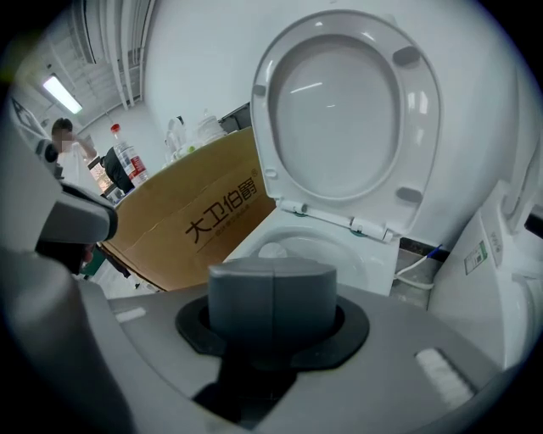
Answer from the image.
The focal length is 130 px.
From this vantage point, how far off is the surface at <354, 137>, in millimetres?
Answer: Roughly 172 millimetres.
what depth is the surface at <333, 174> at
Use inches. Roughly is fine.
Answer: Roughly 9 inches.
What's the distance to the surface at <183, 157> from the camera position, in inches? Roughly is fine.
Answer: Roughly 13 inches.
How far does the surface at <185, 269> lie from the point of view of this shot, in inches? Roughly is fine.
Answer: Roughly 16 inches.
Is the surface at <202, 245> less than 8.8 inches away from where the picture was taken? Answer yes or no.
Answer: No.
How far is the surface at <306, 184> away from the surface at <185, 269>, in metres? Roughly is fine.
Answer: Roughly 0.50 metres.
